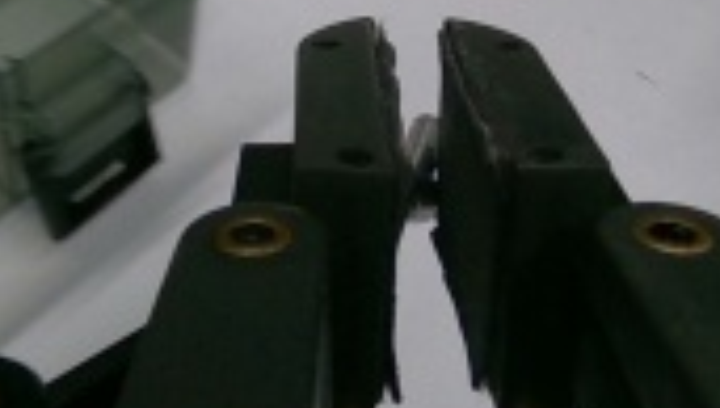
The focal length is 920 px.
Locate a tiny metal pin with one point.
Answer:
(418, 149)

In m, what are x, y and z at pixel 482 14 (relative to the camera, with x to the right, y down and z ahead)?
(0.032, -0.050, 0.237)

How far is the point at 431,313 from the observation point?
186 millimetres

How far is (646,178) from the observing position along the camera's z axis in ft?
0.71

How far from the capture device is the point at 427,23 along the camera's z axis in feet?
0.76

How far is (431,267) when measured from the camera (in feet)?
0.63

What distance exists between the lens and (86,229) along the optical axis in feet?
0.59

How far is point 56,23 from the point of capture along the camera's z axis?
0.677 feet

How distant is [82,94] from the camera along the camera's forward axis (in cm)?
15.9

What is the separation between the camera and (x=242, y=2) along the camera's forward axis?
0.22 meters

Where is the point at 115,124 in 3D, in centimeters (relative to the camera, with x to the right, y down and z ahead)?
(-4.5, -1.5, 16.7)
